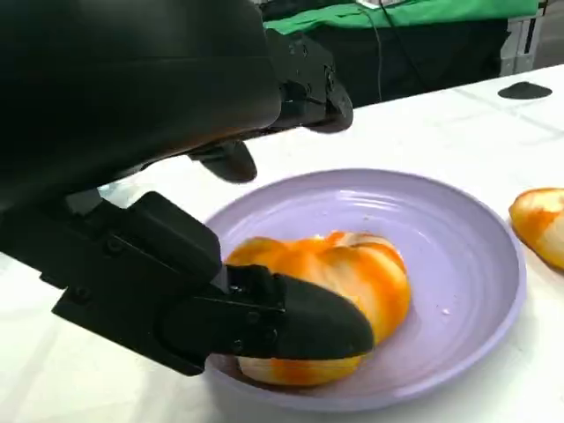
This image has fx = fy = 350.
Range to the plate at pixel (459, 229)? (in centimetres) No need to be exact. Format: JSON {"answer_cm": 22}
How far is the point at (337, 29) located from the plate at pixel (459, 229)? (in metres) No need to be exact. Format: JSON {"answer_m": 0.59}
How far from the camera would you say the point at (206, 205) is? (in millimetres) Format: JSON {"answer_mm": 332}
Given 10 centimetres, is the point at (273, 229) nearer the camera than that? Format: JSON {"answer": false}
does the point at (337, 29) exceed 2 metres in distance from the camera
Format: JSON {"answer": false}
